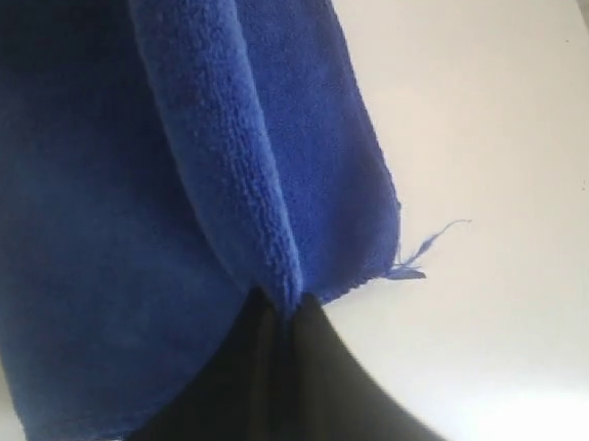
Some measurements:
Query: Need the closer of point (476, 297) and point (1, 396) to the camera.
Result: point (1, 396)
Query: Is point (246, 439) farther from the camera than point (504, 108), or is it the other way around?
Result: point (504, 108)
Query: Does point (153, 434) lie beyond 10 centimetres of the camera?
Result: no
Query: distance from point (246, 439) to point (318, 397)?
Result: 1.5 centimetres
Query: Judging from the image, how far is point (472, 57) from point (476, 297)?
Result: 16.2 centimetres
